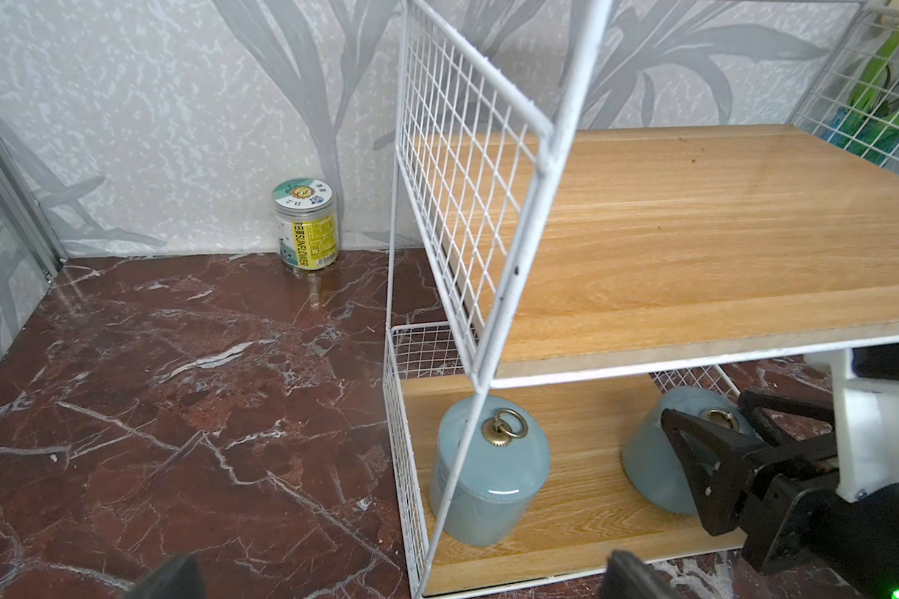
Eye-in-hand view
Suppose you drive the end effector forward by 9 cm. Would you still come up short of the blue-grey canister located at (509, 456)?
Yes.

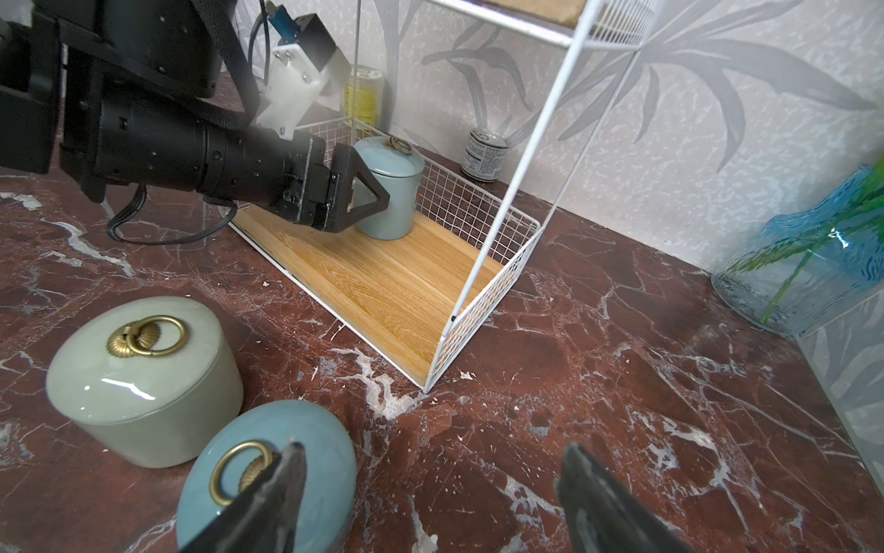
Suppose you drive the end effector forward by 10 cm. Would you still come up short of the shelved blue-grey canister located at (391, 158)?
Yes.

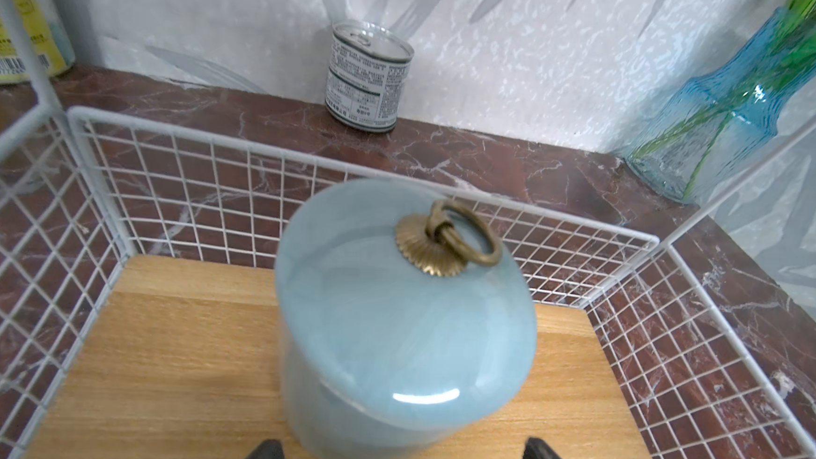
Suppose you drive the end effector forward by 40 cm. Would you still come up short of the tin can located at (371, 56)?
No.

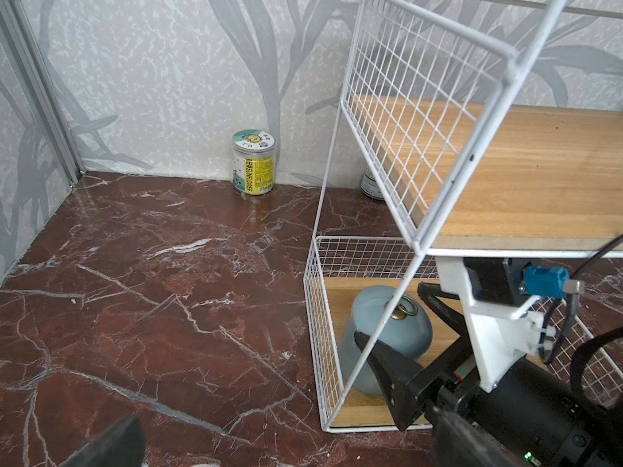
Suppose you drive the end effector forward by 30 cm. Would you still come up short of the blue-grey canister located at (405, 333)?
No.

